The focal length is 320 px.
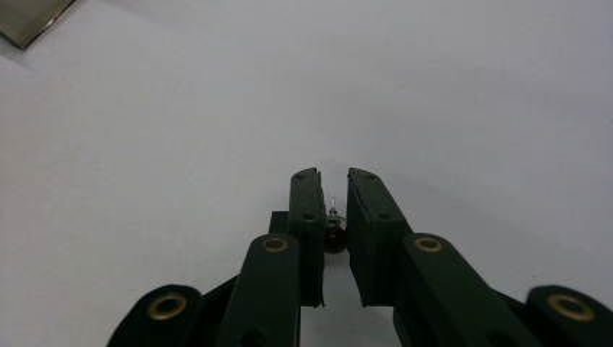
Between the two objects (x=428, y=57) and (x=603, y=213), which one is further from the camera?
(x=428, y=57)

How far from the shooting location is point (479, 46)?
0.501 feet

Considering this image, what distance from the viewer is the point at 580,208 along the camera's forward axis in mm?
116

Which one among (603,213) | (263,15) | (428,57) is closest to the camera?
(603,213)

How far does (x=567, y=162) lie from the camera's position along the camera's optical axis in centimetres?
12.4

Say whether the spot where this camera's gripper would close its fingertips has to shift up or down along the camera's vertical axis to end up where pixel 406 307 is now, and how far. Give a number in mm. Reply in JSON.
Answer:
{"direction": "down", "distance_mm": 22}

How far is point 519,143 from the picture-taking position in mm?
129

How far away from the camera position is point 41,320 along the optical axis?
0.113 meters

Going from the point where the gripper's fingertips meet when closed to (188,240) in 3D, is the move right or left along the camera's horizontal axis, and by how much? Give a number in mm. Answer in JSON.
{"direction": "left", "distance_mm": 54}

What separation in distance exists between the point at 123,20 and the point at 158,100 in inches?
2.63

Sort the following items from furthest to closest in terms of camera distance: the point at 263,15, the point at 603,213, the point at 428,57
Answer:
the point at 263,15 > the point at 428,57 > the point at 603,213

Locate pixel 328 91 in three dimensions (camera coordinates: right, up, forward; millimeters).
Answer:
(11, 38, 147)

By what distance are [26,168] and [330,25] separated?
0.160 metres

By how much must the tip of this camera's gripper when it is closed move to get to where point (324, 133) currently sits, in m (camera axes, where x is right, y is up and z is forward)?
(-0.001, 0.024, 0.025)

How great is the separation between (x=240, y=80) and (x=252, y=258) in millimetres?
111

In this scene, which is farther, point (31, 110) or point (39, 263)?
point (31, 110)

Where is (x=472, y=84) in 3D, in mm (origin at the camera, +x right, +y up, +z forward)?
(76, 41, 143)

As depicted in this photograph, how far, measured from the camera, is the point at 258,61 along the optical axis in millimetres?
158

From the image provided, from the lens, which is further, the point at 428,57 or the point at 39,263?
the point at 428,57

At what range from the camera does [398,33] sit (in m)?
0.160

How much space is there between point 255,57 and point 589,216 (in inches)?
6.16

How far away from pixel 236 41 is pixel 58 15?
11.1 cm

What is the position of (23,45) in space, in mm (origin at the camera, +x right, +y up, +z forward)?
(-155, 70, 171)

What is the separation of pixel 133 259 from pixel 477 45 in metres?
0.181

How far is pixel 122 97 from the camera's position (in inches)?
6.08

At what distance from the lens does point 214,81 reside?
154 mm

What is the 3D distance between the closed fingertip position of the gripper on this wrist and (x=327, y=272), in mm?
28
